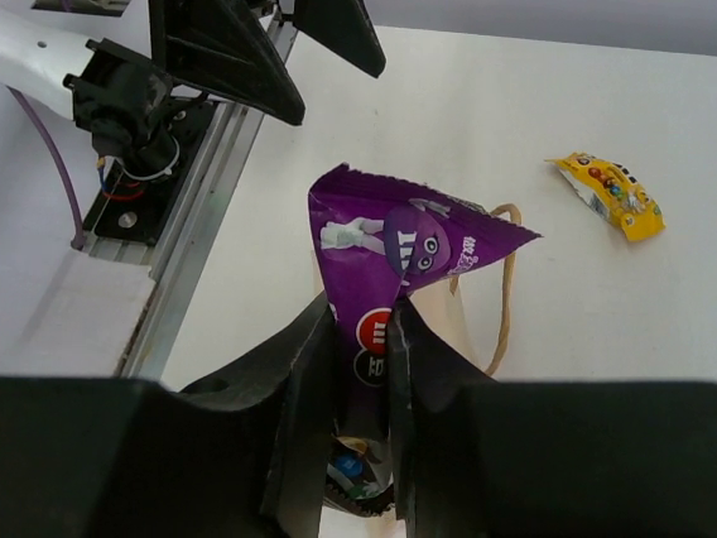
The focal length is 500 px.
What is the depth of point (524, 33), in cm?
68.6
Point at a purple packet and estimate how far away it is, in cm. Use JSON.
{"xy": [389, 235], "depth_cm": 11.6}
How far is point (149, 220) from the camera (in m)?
0.53
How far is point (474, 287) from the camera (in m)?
0.48
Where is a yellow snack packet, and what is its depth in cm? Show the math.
Position in the image: (602, 183)
Endpoints: (574, 153), (655, 234)
Size in pixels = √((655 − 574)² + (234 − 153)²) = 115 px
True size ≈ 11.5 cm
Distance from the camera = focal length × true size / size in pixels = 500 × 11.5 / 115 = 50.0 cm
